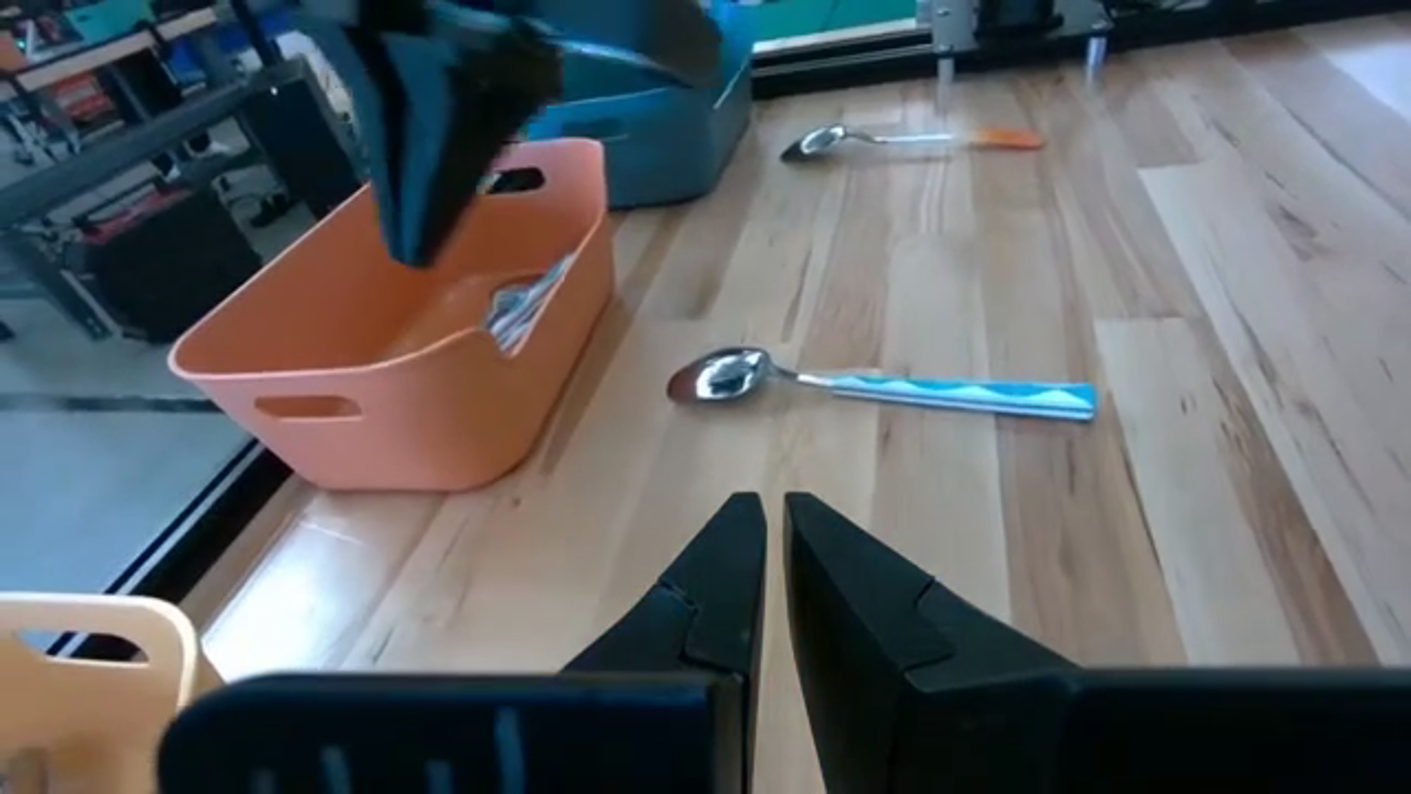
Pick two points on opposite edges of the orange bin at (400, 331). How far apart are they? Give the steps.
Real size ≈ 20.3 cm
Edges: (280, 455), (602, 195)
Size in the image = √((602 - 280)² + (455 - 195)²) = 414 px
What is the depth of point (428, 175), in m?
0.227
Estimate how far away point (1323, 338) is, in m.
0.273
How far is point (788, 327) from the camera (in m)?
0.351
